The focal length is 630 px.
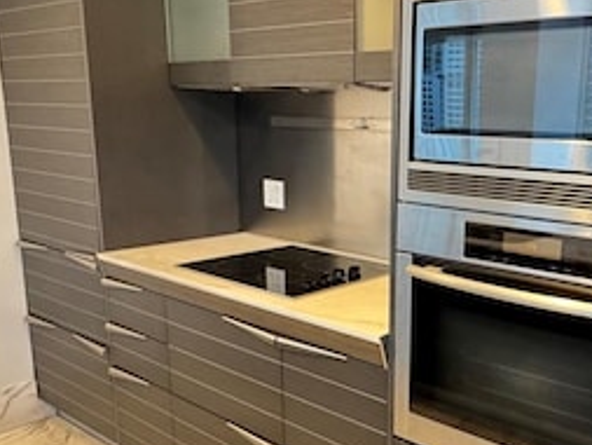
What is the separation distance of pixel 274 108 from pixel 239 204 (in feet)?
1.70

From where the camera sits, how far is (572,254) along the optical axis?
46.5 inches

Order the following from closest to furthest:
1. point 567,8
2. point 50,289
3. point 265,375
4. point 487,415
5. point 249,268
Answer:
point 567,8
point 487,415
point 265,375
point 249,268
point 50,289

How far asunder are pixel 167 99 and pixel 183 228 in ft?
1.79

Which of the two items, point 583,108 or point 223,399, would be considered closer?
point 583,108

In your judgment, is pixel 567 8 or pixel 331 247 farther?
pixel 331 247

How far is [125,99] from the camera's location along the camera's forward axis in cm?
268

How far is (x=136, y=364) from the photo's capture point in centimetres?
264

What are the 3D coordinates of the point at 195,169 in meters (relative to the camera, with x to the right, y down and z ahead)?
(-0.40, -0.22, 2.95)

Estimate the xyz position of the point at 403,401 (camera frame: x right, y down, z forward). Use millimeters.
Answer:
(279, 459, 1576)

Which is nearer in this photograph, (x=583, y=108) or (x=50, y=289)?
(x=583, y=108)

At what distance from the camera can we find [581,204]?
115cm

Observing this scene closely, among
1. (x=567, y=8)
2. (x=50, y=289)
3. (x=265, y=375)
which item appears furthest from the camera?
(x=50, y=289)

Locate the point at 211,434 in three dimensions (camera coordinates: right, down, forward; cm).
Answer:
(-28, 75, 232)

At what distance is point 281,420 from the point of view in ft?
6.55

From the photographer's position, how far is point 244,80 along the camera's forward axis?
2.39m

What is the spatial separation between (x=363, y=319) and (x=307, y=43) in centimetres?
93

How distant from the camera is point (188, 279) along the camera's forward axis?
2306mm

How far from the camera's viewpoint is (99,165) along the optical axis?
105 inches

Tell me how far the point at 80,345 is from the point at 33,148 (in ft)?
2.79

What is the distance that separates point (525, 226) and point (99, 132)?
6.06ft

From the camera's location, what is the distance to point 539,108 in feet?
4.03

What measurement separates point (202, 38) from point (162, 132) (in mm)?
433
